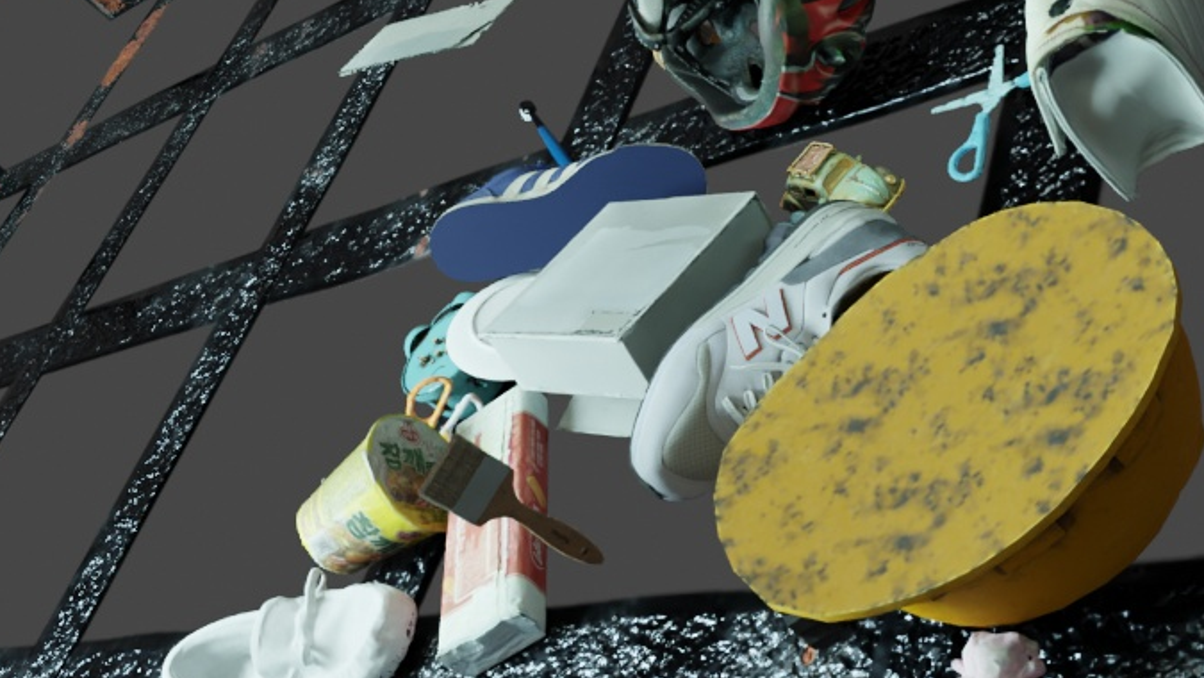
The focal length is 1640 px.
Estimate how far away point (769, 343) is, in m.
0.968
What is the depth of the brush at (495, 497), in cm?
105.2
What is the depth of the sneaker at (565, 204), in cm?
135.0
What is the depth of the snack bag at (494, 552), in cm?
116.1
